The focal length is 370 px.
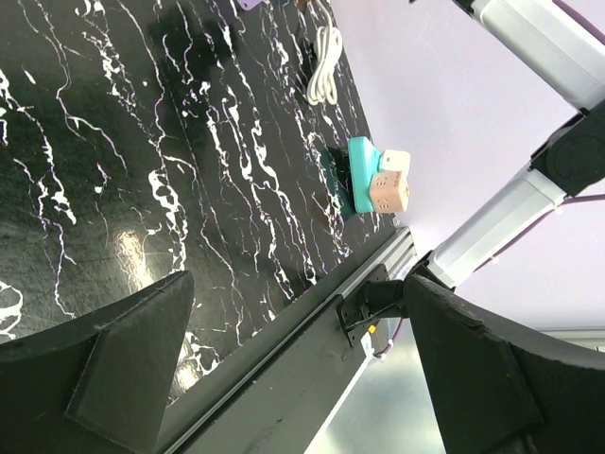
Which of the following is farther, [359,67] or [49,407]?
[359,67]

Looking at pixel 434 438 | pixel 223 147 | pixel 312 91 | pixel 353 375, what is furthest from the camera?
pixel 434 438

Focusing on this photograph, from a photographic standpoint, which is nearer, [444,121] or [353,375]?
[353,375]

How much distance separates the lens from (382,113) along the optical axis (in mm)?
834

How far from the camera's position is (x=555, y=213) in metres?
0.741

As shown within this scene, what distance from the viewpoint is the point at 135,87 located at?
354 mm

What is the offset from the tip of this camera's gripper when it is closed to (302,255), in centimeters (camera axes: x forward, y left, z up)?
(37.5, 0.1, -1.6)

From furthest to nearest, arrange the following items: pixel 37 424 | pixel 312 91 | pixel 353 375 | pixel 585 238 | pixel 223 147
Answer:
pixel 585 238, pixel 312 91, pixel 353 375, pixel 223 147, pixel 37 424

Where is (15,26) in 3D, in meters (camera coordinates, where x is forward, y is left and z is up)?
(0.279, 0.220, 0.155)

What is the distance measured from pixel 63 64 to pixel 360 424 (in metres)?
0.581

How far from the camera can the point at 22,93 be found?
27.4 cm

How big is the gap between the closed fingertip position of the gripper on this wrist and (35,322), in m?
0.218

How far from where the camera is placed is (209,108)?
1.408ft

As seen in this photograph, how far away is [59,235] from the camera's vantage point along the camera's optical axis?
0.906 feet

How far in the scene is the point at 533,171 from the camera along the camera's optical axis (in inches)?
15.88

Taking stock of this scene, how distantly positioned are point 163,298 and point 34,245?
0.210m

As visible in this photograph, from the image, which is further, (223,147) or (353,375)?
(353,375)

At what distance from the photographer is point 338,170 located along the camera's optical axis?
2.167 ft

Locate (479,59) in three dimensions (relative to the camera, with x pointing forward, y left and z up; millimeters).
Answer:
(715, -344, 336)

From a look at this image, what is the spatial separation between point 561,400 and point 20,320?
30.3cm

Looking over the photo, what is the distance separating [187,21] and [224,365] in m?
0.391

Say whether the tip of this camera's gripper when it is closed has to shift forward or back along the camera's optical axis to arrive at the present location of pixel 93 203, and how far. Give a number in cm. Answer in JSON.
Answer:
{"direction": "forward", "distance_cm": 15.2}

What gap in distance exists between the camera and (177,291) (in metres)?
0.128

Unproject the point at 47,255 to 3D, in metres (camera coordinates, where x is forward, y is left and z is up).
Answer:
(0.267, 0.188, -0.019)

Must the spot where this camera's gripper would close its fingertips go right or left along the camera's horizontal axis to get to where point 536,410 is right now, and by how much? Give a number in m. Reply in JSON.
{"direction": "right", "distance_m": 0.044}

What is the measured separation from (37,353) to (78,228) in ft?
0.865

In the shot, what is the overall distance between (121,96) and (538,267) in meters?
0.842
